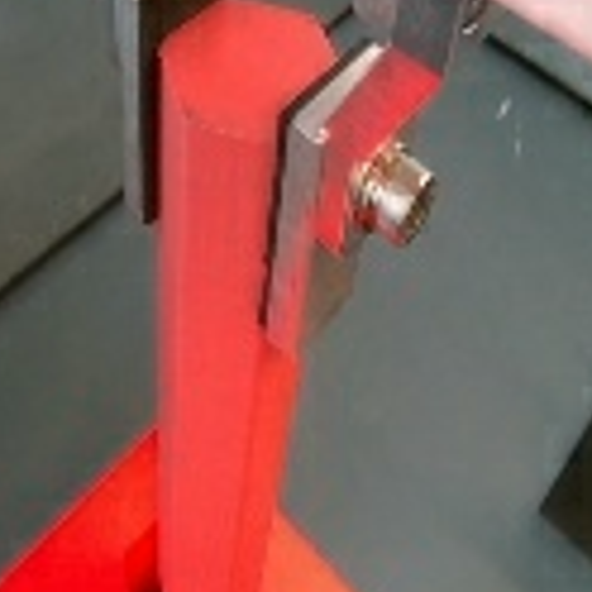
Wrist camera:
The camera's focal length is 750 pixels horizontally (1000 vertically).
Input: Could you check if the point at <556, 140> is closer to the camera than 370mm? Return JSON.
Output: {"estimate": false}
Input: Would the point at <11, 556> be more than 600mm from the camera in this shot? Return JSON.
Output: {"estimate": false}
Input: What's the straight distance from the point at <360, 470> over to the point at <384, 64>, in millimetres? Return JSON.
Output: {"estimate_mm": 250}
